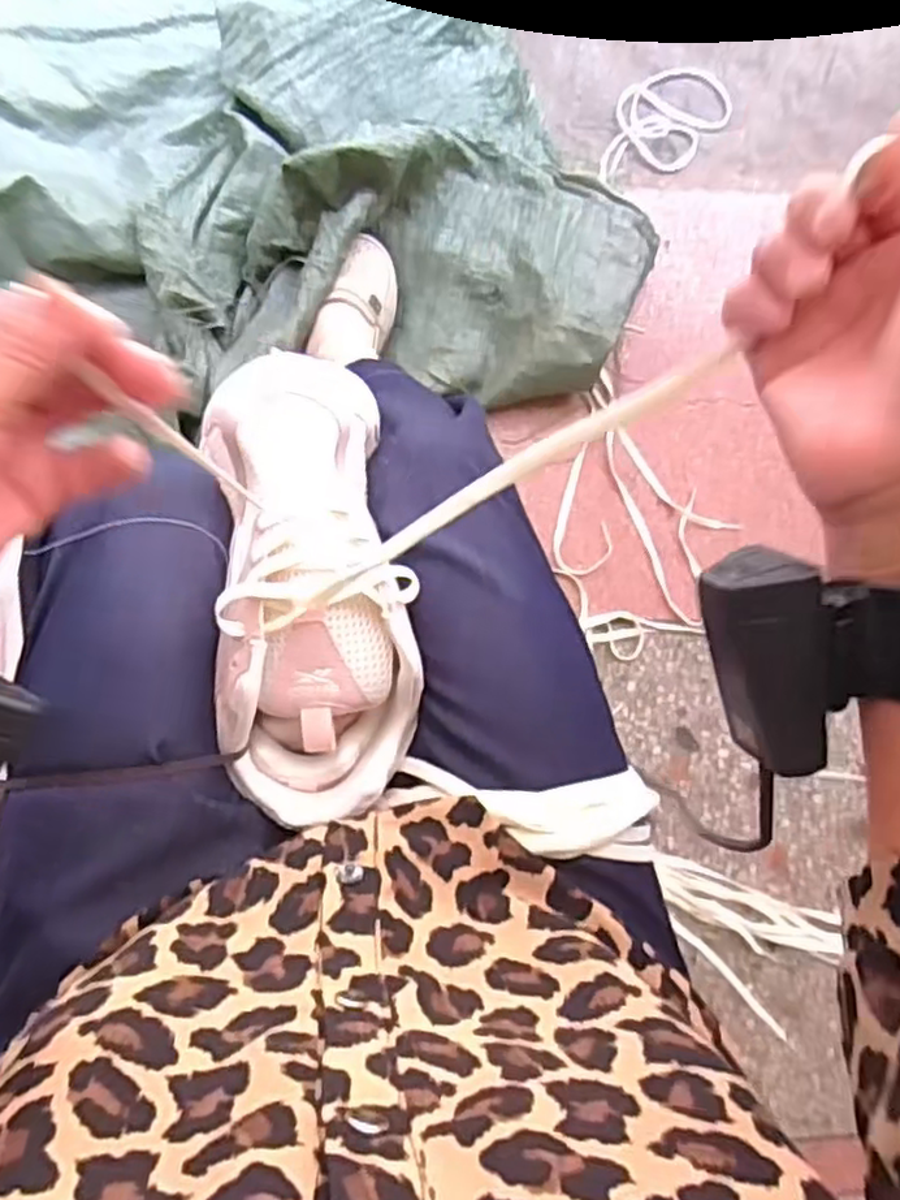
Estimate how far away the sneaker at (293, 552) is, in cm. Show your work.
Edges: (290, 351), (317, 825)
Actual size across the line of sight ≈ 26.2 cm
Size in pixels = sqrt((317 - 290)^2 + (825 - 351)^2) = 475 px
Focal length ≈ 840 px
Depth = focal length * actual size / size in pixels = 840 * 26.2 / 475 = 46.3 cm
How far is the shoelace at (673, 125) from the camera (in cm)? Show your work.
Edges: (614, 115), (731, 115)
Actual size across the line of sight ≈ 14.0 cm
Size in pixels = 731 - 614 = 117 px
Depth = focal length * actual size / size in pixels = 840 * 14.0 / 117 = 100.5 cm
